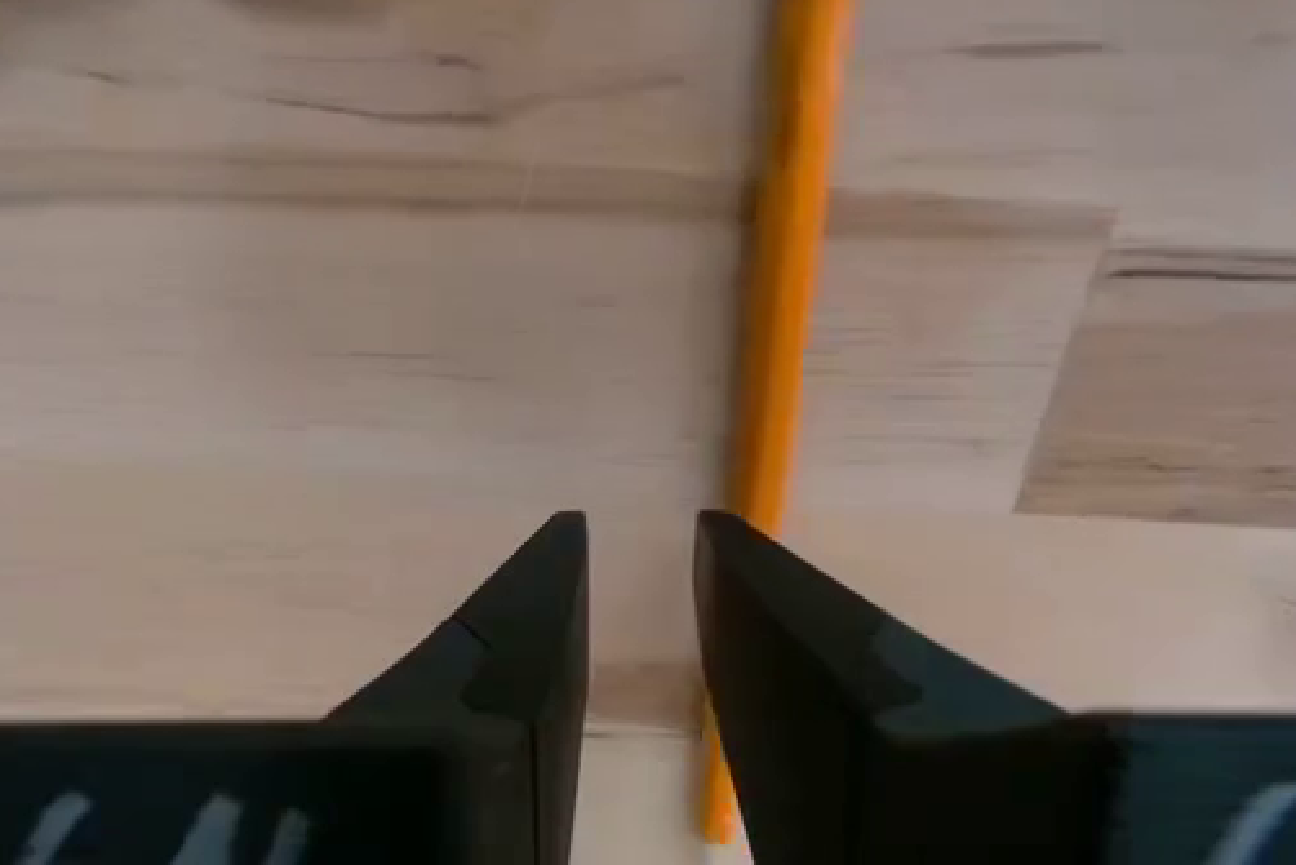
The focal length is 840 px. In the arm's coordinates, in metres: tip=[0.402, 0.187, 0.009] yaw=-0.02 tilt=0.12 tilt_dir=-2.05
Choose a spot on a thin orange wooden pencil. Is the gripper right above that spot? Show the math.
Thin orange wooden pencil: pixel (809, 78)
Spot straight below the gripper: (649, 494)
Gap right in the picture ≈ 0.015 m
Gap up in the picture ≈ 0.056 m
Picture right, in the arm's axes = (cos(yaw), sin(yaw)) = (cos(-0.02), sin(-0.02)) = (1.000, -0.020)
Picture up, in the arm's axes = (-sin(yaw), cos(yaw)) = (0.020, 1.000)
Move = gap right * picture right + gap up * picture up = 0.015 * (1.000, -0.020) + 0.056 * (0.020, 1.000) = (0.016, 0.056) m
Goal = tip + move = (0.402, 0.187) + (0.016, 0.056) = (0.418, 0.243) m
Distance to move = sqrt(0.016^2 + 0.056^2) = 0.058 m
Lined up (within 0.02 m)? 0.058 >= 0.02, so no
